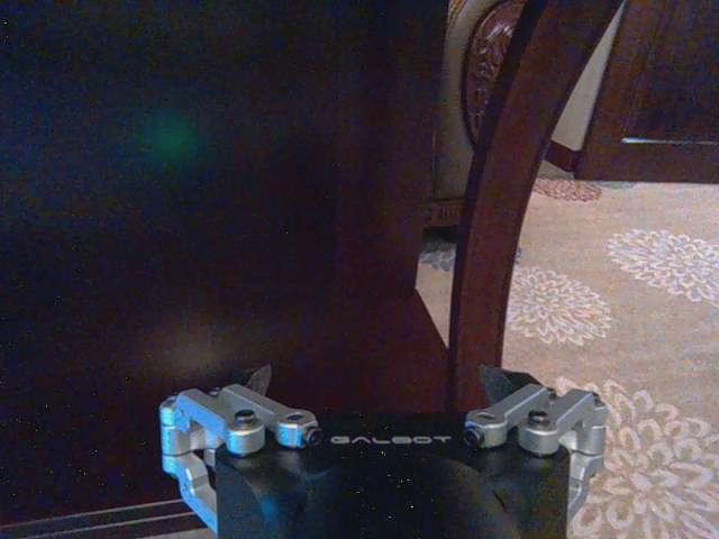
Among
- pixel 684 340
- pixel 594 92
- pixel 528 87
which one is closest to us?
pixel 528 87

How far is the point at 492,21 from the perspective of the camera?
3.298ft

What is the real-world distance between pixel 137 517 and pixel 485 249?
57.8 cm

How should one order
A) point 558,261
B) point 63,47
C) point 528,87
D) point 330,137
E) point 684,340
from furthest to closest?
point 558,261 > point 684,340 > point 330,137 > point 63,47 > point 528,87

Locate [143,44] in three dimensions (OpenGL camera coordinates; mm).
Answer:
(-303, 328, -626)

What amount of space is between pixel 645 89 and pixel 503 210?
1.63 m

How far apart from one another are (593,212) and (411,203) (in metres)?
1.02

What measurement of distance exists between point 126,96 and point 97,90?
3.9 centimetres

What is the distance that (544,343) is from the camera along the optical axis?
3.182ft

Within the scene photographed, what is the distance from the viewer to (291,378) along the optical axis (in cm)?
77.6

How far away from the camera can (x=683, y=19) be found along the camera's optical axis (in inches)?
60.70

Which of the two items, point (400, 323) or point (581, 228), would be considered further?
point (581, 228)

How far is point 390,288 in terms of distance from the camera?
0.96 meters

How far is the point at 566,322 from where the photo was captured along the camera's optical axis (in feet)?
3.39

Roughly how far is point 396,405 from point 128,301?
1.652 ft

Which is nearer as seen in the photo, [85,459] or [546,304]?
[85,459]

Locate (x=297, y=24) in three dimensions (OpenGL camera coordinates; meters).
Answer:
(-0.087, 0.382, -0.670)

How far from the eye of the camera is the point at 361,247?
2.909 ft

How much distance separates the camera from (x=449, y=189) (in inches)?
47.57

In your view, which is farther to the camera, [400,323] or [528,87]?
[400,323]

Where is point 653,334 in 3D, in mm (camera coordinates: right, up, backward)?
(691, -143, -1006)

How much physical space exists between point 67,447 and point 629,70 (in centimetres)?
204.0

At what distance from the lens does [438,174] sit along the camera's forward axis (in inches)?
46.41
